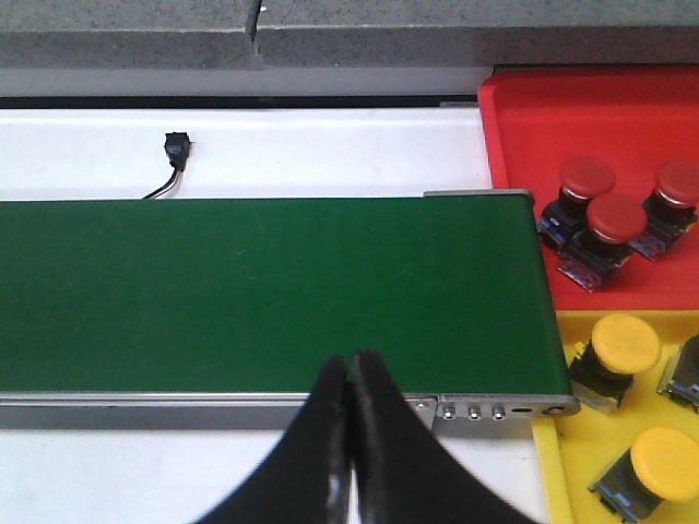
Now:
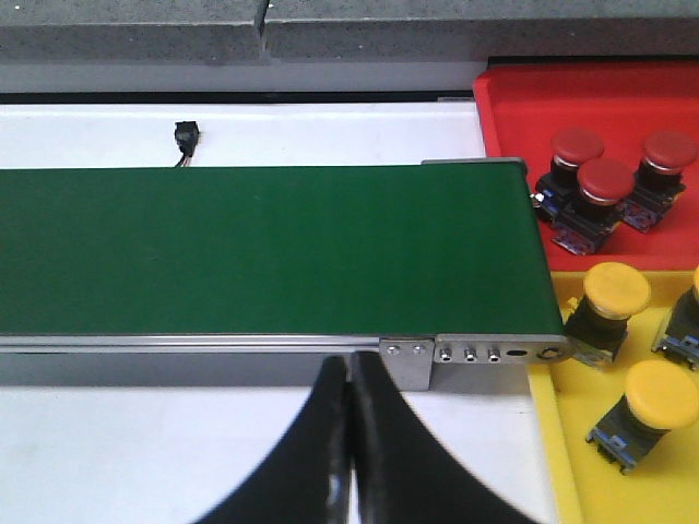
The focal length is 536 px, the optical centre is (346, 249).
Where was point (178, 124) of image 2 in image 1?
[168, 136]
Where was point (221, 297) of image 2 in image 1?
[217, 350]
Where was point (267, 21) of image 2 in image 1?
[259, 27]
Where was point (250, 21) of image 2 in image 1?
[241, 28]
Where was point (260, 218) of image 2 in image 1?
[256, 258]
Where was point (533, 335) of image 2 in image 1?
[539, 395]
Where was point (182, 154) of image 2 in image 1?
[174, 169]
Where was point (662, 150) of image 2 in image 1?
[676, 183]
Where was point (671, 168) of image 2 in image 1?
[684, 202]
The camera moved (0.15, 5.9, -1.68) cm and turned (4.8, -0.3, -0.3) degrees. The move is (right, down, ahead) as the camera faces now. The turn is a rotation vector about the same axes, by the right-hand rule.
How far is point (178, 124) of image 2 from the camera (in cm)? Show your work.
In image 1: (168, 136)
Lens distortion: small
Without the rotation = (168, 136) rotated by (-4.8, 0.3, 0.3) degrees = (174, 181)
Shift in y = 181 - 124 = 57 px
Pixels from centre = 181 - 249 = -68 px
Depth = (focal length × move down - pixels from centre × move ahead) / shift = (536 × 5.9 - (-68) × (-1.68)) / 57 = (3162.4 - 114.24) / 57 = 3048.16 / 57 = 53.5 cm
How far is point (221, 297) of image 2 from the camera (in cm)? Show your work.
In image 1: (217, 350)
Lens distortion: small
Without the rotation = (217, 350) rotated by (-4.8, 0.3, 0.3) degrees = (217, 397)
Shift in y = 397 - 297 = 100 px
Pixels from centre = 397 - 249 = 148 px
Depth = (focal length × move down - pixels from centre × move ahead) / shift = (536 × 5.9 - 148 × (-1.68)) / 100 = (3162.4 - (-248.64)) / 100 = 3411.04 / 100 = 34.1 cm
